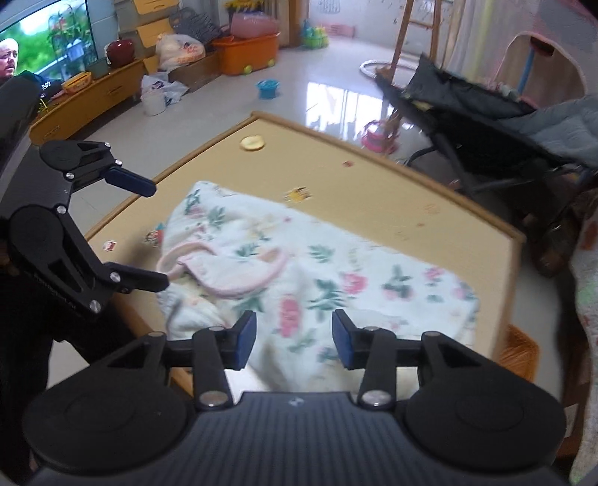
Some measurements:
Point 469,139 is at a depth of 55.7 centimeters.
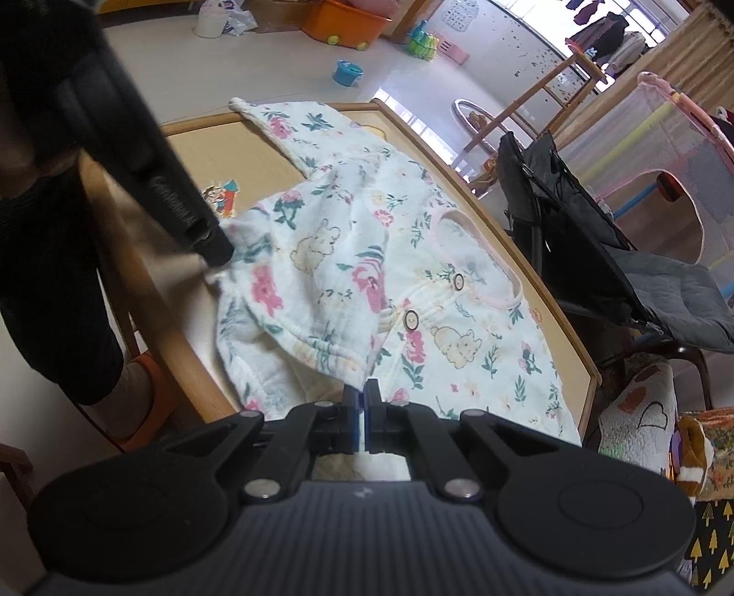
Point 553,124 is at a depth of 140.8 centimeters.
